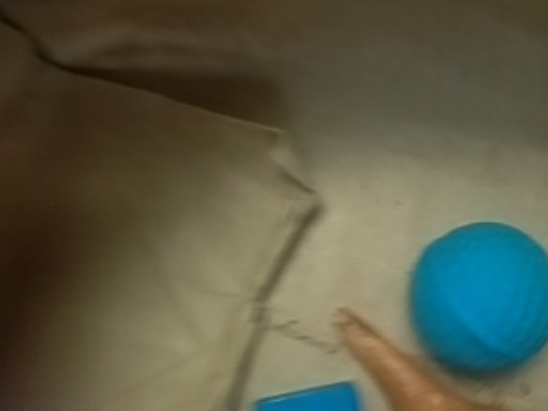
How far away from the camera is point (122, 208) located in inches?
8.08

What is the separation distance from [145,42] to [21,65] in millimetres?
39

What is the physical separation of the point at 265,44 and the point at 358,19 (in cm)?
3.0

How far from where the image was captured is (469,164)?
0.193 m

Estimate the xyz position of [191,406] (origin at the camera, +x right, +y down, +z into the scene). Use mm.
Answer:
(-25, 60, 187)

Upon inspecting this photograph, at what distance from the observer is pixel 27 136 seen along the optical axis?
213 millimetres

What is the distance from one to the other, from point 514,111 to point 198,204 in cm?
10.3

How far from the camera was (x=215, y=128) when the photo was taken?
0.671ft

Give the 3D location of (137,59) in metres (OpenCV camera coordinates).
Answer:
(-0.043, -0.046, 0.208)

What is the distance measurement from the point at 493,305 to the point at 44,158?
14.8cm

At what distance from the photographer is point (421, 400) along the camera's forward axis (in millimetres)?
170

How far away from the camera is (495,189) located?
0.190 meters

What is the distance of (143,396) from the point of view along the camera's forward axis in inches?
7.50

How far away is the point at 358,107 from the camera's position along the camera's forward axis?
0.654ft

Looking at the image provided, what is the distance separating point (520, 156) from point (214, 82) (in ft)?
0.327

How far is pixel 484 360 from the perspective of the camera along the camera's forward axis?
0.162 meters

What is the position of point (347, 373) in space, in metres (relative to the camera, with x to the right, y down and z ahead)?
(0.022, 0.050, 0.184)

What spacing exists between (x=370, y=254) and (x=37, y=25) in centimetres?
12.1
